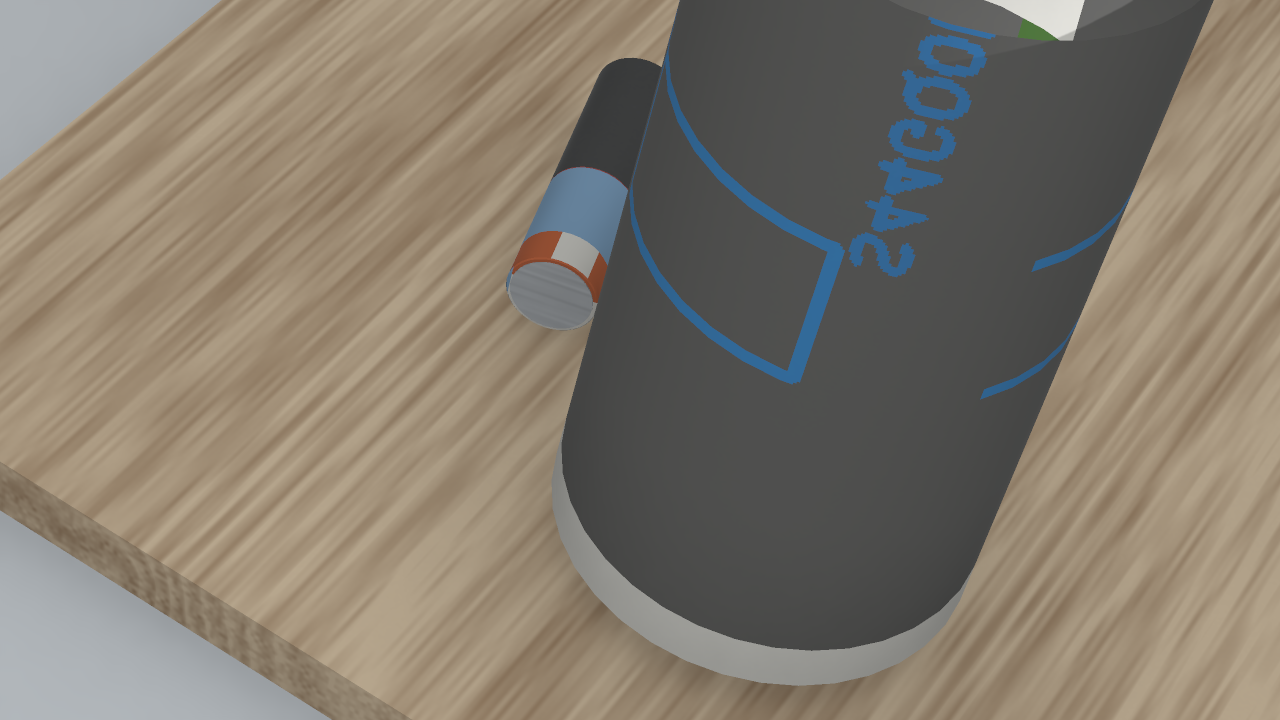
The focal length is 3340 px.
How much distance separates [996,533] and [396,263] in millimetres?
99

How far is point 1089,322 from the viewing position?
0.527 meters

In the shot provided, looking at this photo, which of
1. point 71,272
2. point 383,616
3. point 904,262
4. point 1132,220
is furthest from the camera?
point 1132,220

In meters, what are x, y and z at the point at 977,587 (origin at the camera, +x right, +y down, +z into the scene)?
(0.049, 0.033, 0.484)

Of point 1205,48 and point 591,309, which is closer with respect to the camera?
point 591,309

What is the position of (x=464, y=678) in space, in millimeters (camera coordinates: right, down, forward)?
(-24, 43, 454)

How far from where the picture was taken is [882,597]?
0.446 meters

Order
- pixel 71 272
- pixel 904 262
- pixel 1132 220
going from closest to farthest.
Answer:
pixel 904 262
pixel 71 272
pixel 1132 220

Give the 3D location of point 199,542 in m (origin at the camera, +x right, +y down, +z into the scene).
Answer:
(-0.061, 0.025, 0.461)

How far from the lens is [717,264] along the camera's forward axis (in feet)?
1.346

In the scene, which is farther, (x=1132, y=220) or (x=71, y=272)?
(x=1132, y=220)

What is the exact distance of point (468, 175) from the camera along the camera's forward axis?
521 millimetres

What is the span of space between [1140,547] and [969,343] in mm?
97

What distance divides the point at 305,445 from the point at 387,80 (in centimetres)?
8.0

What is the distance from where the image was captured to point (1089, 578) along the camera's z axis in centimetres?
48.9

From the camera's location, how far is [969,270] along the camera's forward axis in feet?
1.309

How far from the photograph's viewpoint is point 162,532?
0.461 m

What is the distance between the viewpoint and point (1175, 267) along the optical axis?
0.539 m

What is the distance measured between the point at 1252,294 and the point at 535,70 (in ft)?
0.398

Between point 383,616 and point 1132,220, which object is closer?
point 383,616

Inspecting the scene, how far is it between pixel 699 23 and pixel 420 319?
0.112m

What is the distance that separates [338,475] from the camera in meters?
0.474

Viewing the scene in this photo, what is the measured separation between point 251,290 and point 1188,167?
163 mm
